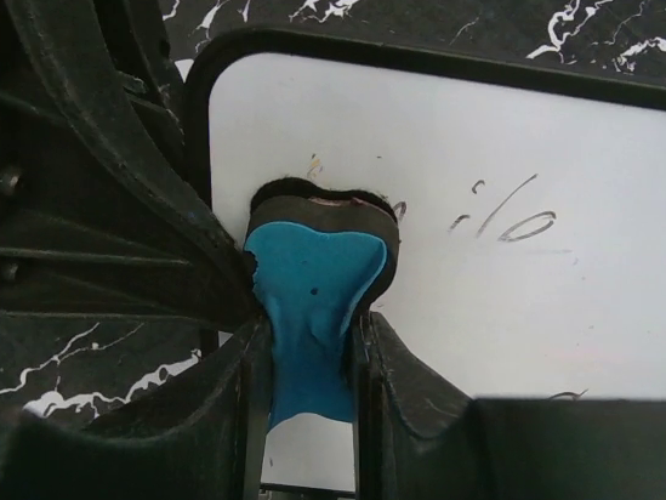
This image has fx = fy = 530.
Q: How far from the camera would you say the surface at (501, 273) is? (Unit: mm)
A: Its depth is about 149 millimeters.
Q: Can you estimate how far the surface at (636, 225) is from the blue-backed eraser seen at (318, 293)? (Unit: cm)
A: I get 9 centimeters.
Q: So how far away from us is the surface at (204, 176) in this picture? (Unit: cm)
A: It's about 13 centimeters away.
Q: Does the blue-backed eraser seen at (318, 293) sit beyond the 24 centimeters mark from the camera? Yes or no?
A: No
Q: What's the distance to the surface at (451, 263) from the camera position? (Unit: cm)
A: 15 centimeters, roughly.
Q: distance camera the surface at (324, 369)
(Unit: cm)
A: Roughly 14 centimeters from the viewpoint.
